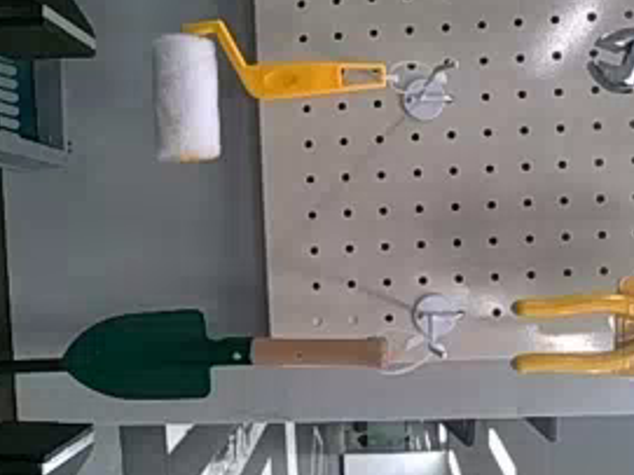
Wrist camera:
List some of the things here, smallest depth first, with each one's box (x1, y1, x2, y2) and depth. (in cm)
1. white paint roller: [154, 33, 220, 161], 32.7 cm
2. white pegboard hook: [388, 58, 459, 122], 38.8 cm
3. white pegboard hook: [412, 295, 466, 358], 40.7 cm

